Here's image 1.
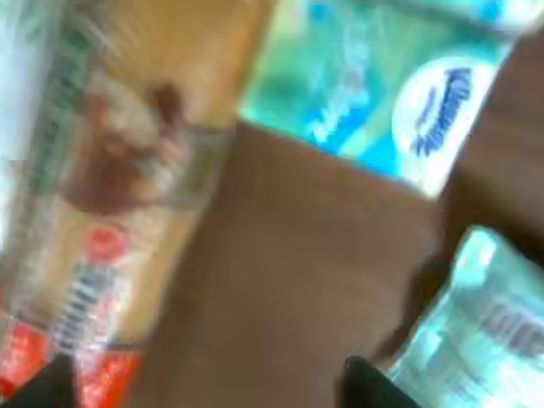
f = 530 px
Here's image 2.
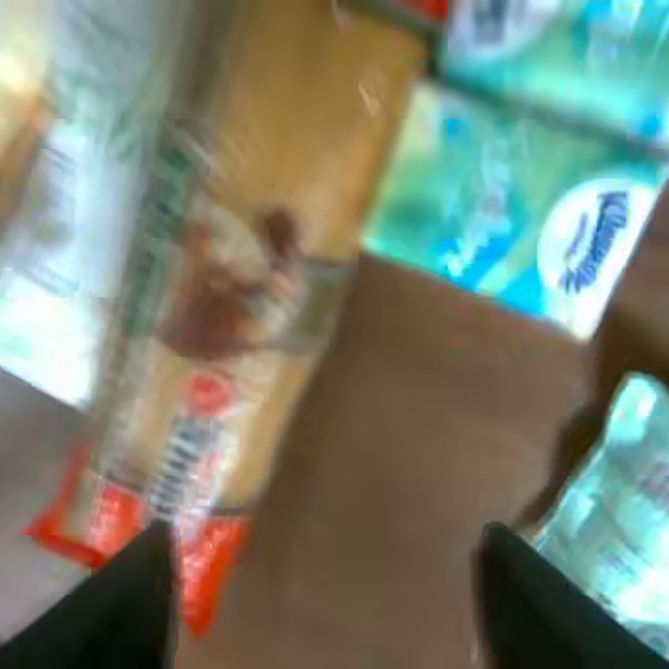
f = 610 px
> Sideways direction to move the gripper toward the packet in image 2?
right
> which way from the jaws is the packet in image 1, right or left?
right
